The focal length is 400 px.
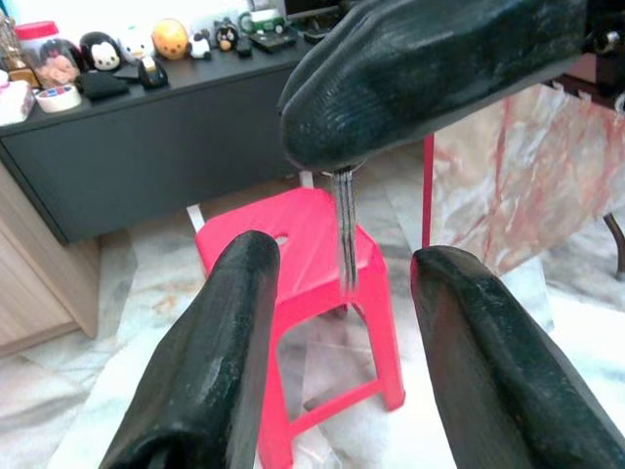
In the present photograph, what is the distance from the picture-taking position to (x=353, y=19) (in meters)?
0.087

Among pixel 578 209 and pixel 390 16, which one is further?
pixel 578 209

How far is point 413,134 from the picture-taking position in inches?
3.26

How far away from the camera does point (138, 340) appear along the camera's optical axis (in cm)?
109.7

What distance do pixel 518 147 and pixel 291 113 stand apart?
0.677 m

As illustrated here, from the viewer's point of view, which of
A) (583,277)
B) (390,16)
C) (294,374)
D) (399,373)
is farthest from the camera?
(583,277)

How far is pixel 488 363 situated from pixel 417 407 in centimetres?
92.2

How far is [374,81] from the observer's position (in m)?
0.075

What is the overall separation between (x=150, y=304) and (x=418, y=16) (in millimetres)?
1266

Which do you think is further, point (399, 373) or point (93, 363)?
point (93, 363)

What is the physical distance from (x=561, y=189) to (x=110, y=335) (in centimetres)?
118.9

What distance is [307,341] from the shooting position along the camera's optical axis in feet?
3.423

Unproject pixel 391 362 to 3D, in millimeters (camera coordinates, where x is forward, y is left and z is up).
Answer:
(772, -148, -253)

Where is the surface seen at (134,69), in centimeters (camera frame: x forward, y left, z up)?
(108.2, 49.8, 45.0)

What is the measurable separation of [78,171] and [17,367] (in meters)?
0.563

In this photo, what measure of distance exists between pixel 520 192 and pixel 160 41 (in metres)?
1.086

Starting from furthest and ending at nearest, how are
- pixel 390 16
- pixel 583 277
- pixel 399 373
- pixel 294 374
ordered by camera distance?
pixel 583 277 > pixel 294 374 > pixel 399 373 > pixel 390 16

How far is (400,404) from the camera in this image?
0.880 metres

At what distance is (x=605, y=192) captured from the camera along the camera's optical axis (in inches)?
35.70

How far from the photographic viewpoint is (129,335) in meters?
1.113

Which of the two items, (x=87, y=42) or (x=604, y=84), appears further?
(x=87, y=42)

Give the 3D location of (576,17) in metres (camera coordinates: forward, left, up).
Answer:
(0.074, -0.049, 0.041)

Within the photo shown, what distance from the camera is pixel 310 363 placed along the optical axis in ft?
3.250
